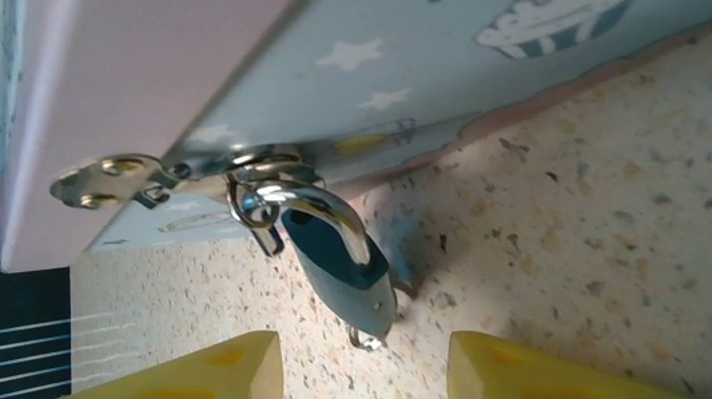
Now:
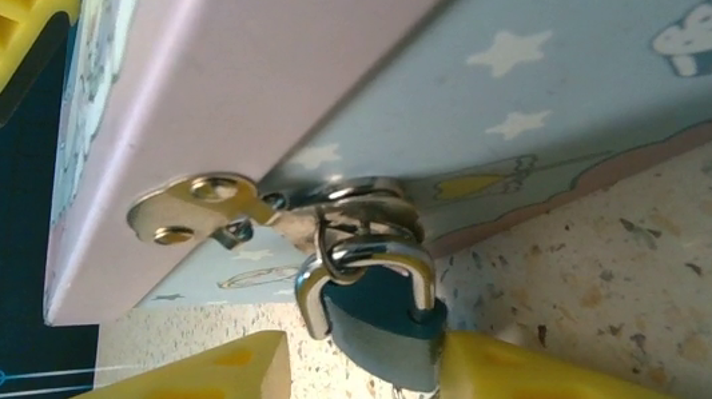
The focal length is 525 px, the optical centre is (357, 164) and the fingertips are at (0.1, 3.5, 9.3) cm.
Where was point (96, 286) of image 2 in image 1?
[41, 240]
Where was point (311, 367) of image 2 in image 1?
[262, 292]
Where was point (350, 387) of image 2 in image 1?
[295, 305]
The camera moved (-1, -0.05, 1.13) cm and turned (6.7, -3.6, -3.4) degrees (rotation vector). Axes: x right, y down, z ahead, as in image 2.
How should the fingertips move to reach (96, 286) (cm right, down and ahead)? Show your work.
Same point in image 1: (41, 240)
Lens distortion: too large to triangulate
Estimated depth ≈ 9.4 cm
Right of the camera = (x − centre x) × depth ÷ focal length = (96 − 357) × 9.4 ÷ 525 = -4.7 cm
Down from the camera = (y − centre y) × depth ÷ focal length = (286 − 164) × 9.4 ÷ 525 = 2.2 cm
Offset = (right, down, depth) − fingertips = (-4.7, 2.2, 9.4) − (0.1, 3.5, 9.3) = (-4.8, -1.3, 0.1) cm
Between the fingers? maybe
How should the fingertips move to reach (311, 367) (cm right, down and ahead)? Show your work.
Same point in image 1: (262, 292)
Lens distortion: small
With the camera's turn undone = (262, 292) rotated by (-6.7, 3.6, 3.4) degrees = (284, 352)
Parallax in x = 284 − 311 = -27 px
Pixels from centre = 284 − 357 = -73 px
Depth = (focal length × move right − pixels from centre × move ahead) ÷ parallax = (525 × (-1) − (-73) × 1.13) ÷ (-27) = (-525 − (-82.49)) ÷ (-27) = -442.51 ÷ (-27) = 16.4 cm
Right of the camera = (x − centre x) × depth ÷ focal length = (311 − 357) × 16.4 ÷ 525 = -1.4 cm
Down from the camera = (y − centre y) × depth ÷ focal length = (367 − 164) × 16.4 ÷ 525 = 6.3 cm
Offset = (right, down, depth) − fingertips = (-1.4, 6.3, 16.4) − (0.1, 3.5, 9.3) = (-1.5, 2.8, 7.1) cm
Between the fingers? no
